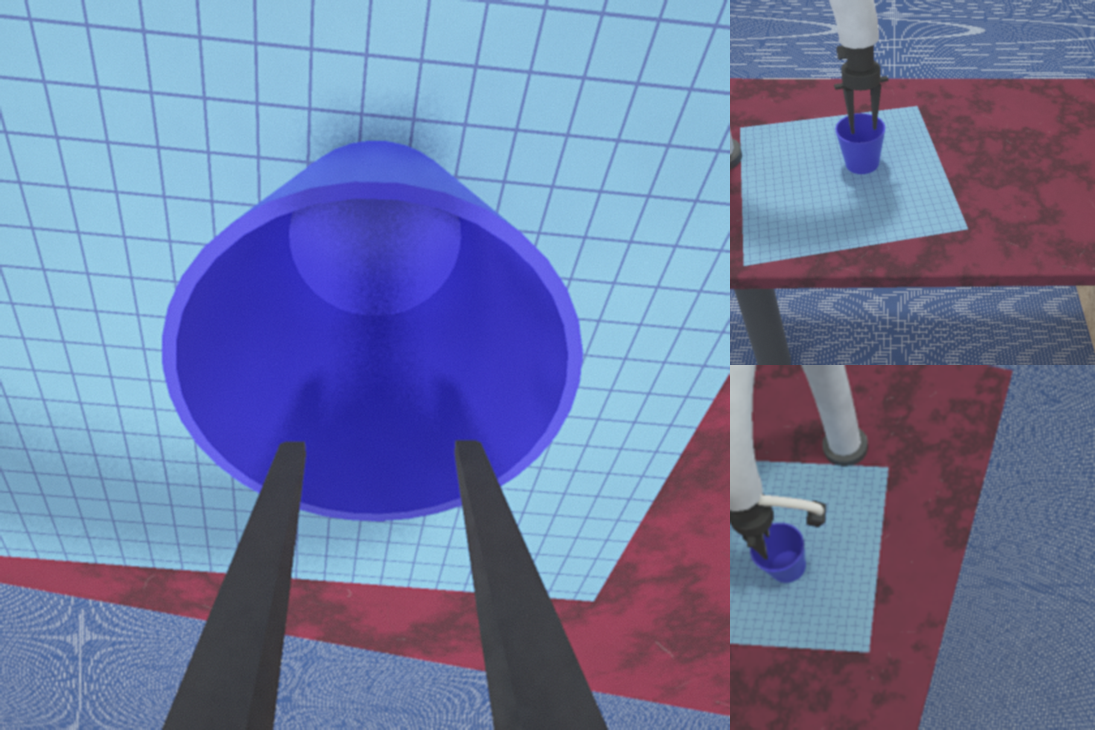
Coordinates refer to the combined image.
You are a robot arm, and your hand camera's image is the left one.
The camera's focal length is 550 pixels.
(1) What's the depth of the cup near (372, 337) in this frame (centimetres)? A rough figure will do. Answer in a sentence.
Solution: From the lens, the cup near (372, 337) is about 20 cm away.
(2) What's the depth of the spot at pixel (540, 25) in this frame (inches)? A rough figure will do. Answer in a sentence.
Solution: The spot at pixel (540, 25) sits 6 in from the camera.
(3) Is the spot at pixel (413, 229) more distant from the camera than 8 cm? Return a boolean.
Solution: true
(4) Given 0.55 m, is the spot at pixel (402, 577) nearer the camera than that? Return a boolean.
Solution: true
